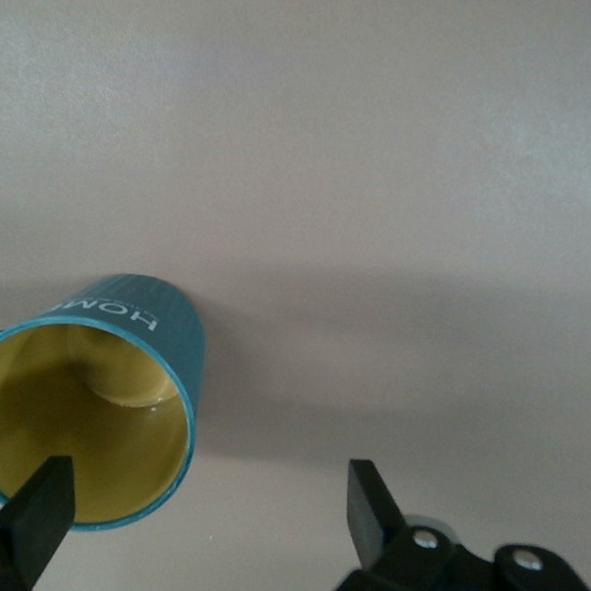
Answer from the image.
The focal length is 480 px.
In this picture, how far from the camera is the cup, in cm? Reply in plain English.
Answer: 25.8 cm from the camera.
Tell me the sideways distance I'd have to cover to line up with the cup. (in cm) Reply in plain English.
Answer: 7.2 cm left, roughly.
